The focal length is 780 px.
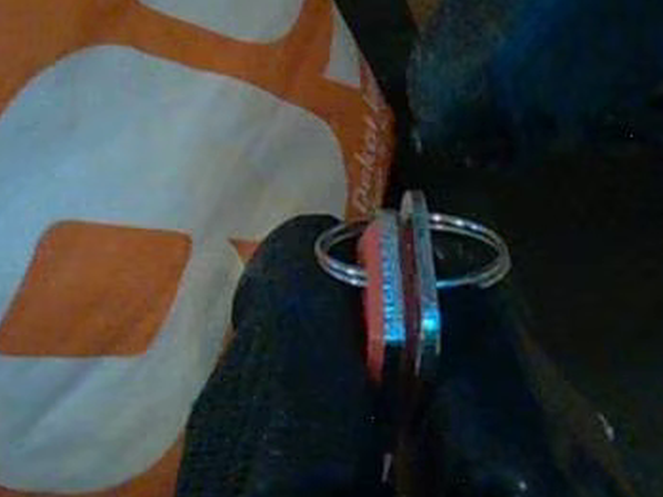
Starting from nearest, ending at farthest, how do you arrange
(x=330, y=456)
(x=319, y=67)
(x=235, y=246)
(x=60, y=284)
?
(x=330, y=456) < (x=60, y=284) < (x=235, y=246) < (x=319, y=67)

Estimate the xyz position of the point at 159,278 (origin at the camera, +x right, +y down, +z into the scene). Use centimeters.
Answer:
(-6.8, 1.3, 30.0)

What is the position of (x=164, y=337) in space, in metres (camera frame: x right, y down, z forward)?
(-0.066, 0.037, 0.305)

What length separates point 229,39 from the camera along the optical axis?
330 mm

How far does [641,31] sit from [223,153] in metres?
0.263

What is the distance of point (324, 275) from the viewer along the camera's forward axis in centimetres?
7.5

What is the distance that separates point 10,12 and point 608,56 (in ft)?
0.753

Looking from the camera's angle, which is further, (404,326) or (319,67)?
(319,67)

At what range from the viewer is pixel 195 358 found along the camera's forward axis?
317 mm

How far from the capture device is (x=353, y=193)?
41.6 centimetres

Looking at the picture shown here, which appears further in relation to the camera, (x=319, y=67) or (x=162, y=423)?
(x=319, y=67)

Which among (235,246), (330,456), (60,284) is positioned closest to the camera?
(330,456)

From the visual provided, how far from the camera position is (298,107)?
0.372 m

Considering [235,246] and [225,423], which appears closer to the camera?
[225,423]

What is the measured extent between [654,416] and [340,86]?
8.75 inches

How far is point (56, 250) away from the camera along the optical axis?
27.0 cm

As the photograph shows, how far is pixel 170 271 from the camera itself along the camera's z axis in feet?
0.997

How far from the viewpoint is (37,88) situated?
0.258 metres

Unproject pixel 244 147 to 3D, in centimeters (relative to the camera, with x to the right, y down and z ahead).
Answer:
(-3.8, -4.4, 33.6)

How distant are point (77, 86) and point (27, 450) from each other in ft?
0.461

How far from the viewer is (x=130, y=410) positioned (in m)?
0.305

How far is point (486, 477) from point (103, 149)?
0.809ft

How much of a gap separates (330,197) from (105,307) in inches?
5.72
